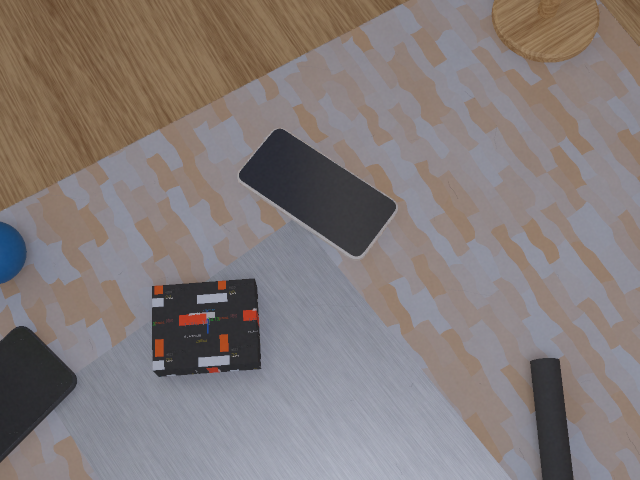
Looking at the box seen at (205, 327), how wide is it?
Approx. 0.090 m

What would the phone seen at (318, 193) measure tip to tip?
Approx. 0.143 m

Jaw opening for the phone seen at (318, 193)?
Approx. 0.069 m

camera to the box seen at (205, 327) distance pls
Approx. 0.716 m

